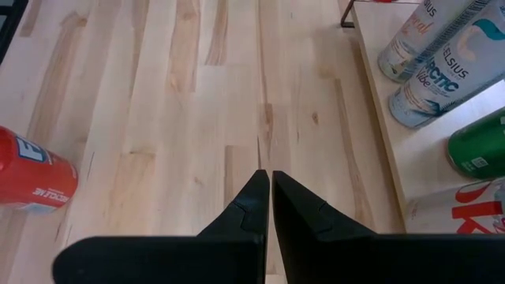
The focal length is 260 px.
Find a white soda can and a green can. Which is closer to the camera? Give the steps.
White soda can: pixel (463, 69), depth ≈ 22.5 cm
Green can: pixel (476, 145), depth ≈ 26.7 cm
Depths: 22.5 < 26.7
Closer: white soda can
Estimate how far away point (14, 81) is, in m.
0.352
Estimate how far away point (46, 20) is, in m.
0.397
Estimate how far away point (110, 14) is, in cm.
41.1
